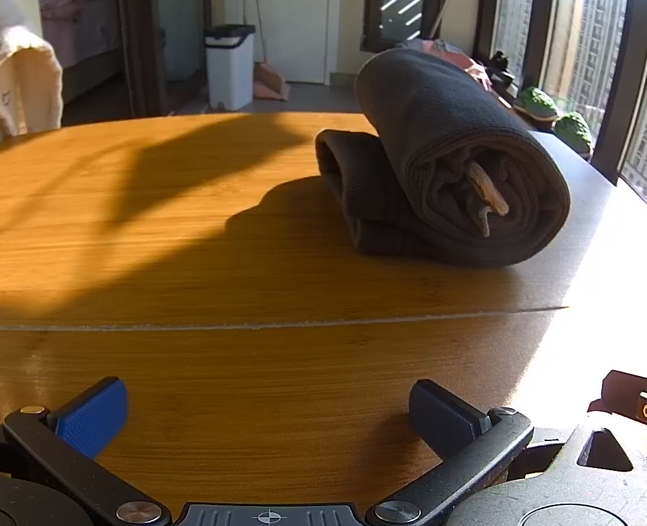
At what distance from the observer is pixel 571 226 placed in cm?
28.7

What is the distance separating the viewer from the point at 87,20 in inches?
67.30

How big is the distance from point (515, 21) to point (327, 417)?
2449mm

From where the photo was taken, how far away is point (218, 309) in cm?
19.1

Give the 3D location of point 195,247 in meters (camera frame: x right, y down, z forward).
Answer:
(-0.068, -0.008, 0.227)

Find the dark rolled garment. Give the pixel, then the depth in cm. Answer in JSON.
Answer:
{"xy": [454, 173], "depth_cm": 20.5}

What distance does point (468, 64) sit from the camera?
76.92 inches

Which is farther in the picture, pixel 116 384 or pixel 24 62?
pixel 24 62

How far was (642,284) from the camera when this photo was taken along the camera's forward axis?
24.2 cm

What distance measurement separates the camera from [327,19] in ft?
7.08

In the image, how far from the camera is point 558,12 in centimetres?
143.3

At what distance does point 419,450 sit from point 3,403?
16.4 centimetres

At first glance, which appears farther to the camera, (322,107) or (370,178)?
(322,107)

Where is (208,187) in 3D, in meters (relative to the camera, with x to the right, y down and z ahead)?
(-0.074, -0.050, 0.279)

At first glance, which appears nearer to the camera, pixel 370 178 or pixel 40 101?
pixel 370 178

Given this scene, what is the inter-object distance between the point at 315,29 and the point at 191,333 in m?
2.40

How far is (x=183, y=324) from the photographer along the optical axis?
182mm

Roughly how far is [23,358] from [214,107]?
2.00 metres
